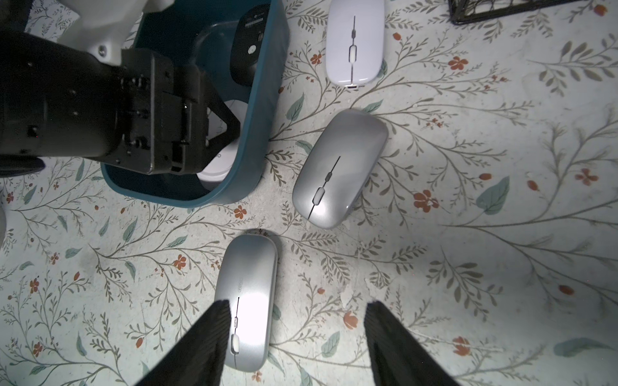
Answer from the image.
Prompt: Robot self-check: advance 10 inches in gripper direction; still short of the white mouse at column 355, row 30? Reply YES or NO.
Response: NO

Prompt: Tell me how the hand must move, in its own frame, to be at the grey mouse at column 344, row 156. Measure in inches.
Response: right 1.4, up 1.1 and forward 4.8

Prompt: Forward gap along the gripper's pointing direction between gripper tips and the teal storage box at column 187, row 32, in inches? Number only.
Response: 11.1

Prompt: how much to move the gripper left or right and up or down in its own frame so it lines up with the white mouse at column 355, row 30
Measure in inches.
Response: right 2.0 and up 4.9

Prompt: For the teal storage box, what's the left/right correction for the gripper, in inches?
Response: left 6.1

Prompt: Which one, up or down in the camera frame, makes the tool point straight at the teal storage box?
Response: up

